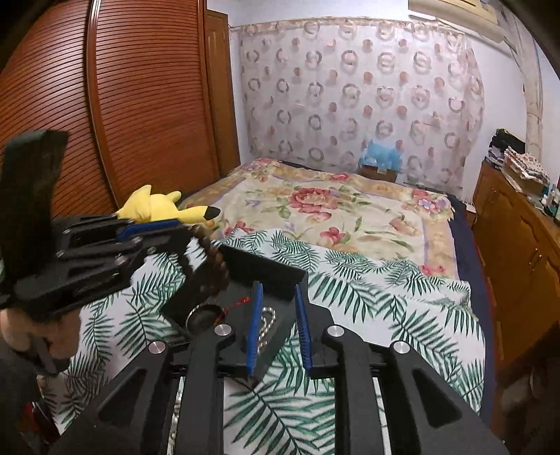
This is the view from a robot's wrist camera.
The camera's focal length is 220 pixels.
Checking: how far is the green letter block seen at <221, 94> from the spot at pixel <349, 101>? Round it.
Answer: green letter block not found
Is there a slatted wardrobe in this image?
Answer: yep
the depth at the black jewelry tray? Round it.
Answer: 26 centimetres
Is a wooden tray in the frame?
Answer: nope
